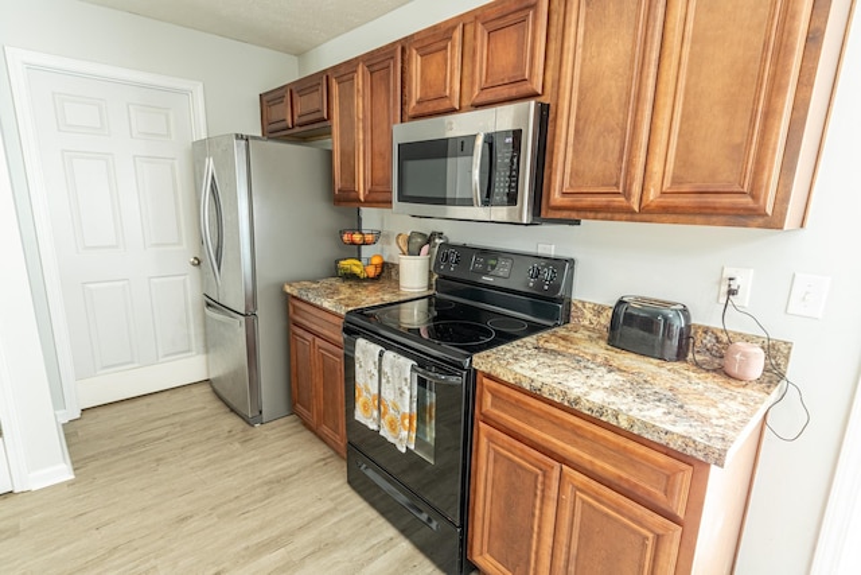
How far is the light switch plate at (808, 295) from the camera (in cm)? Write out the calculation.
Opposite edges: (812, 274), (803, 317)
True span ≈ 13.1 cm
Apparent span = √((812 - 803)² + (317 - 274)²) = 44 px
Focal length ≈ 420 px
Depth = focal length × true span / apparent span = 420 × 13.1 / 44 = 125.0 cm
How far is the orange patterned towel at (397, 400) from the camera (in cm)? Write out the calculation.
Opposite edges: (398, 353), (398, 449)
True span ≈ 37.5 cm
Apparent span = 449 - 353 = 96 px
Depth = focal length × true span / apparent span = 420 × 37.5 / 96 = 164.1 cm
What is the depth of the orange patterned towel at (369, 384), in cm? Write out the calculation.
Opposite edges: (369, 341), (365, 426)
True span ≈ 36.1 cm
Apparent span = √((369 - 365)² + (426 - 341)²) = 85 px
Depth = focal length × true span / apparent span = 420 × 36.1 / 85 = 178.4 cm
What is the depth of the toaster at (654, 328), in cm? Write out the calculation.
Opposite edges: (609, 321), (691, 336)
True span ≈ 27.6 cm
Apparent span = √((691 - 609)² + (336 - 321)²) = 83 px
Depth = focal length × true span / apparent span = 420 × 27.6 / 83 = 139.7 cm
